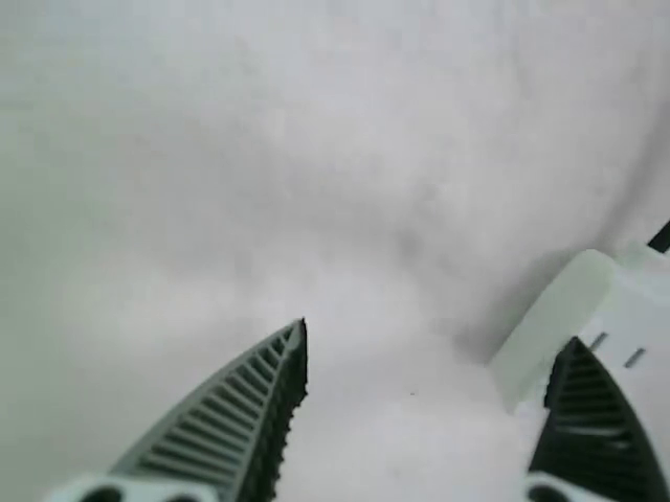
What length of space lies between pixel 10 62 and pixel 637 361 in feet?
0.593

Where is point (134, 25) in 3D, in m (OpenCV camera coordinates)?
(-0.048, -0.054, 0.115)

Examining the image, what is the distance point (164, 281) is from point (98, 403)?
52 mm

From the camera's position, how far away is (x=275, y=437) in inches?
3.68

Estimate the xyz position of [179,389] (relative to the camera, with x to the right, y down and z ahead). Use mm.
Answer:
(-50, 45, 154)

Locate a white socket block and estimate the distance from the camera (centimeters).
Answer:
(586, 303), 12.2 centimeters

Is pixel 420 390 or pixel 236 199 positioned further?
pixel 420 390

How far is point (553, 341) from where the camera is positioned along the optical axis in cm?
12.7

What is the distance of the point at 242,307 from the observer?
5.61 inches

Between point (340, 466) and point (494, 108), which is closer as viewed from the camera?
point (494, 108)

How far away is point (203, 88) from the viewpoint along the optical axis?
12.0 cm

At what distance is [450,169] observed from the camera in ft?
0.414

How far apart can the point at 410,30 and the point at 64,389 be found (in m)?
0.150

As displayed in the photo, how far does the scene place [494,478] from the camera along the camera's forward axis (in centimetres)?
16.5

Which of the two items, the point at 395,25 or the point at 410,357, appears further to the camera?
the point at 410,357

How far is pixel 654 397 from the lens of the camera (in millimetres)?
143

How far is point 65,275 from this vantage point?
0.458ft
